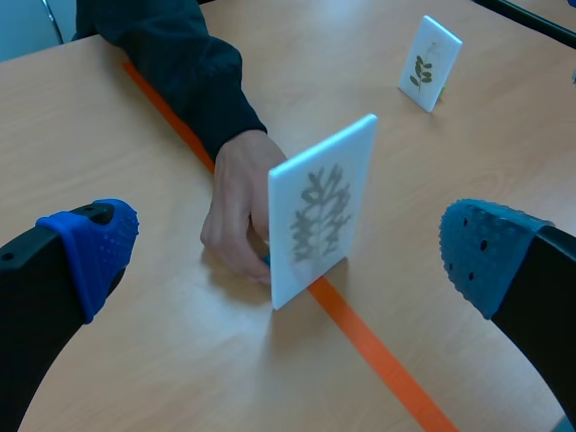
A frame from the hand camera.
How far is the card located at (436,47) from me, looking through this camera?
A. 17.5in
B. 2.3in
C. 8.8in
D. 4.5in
A
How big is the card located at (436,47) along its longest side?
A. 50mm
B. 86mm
B
